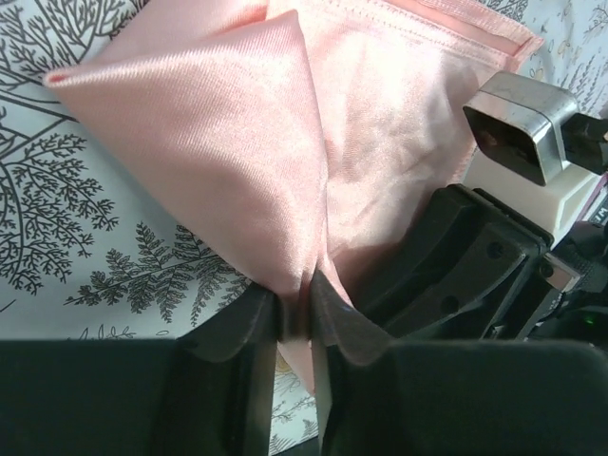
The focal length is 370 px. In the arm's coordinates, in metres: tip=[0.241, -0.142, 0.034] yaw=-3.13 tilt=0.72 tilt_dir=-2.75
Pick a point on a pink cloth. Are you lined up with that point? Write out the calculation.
Pink cloth: pixel (294, 127)
Where the gripper would land if it went straight down: (268, 254)
Error right in the picture ≈ 0.000 m
Error up in the picture ≈ 0.062 m
Picture right, in the arm's axes = (cos(yaw), sin(yaw)) = (cos(-3.13), sin(-3.13)) = (-1.000, -0.012)
Picture up, in the arm's axes = (-sin(yaw), cos(yaw)) = (0.012, -1.000)
Move = error right × picture right + error up × picture up = 0.000 × (-1.000, -0.012) + 0.062 × (0.012, -1.000) = (0.001, -0.062) m
Target = tip + move = (0.241, -0.142) + (0.001, -0.062) = (0.242, -0.204) m
Length of the move = √(0.001² + (-0.062)²) = 0.062 m
Lined up (within 0.02 m)? 0.062 ≥ 0.02, so no
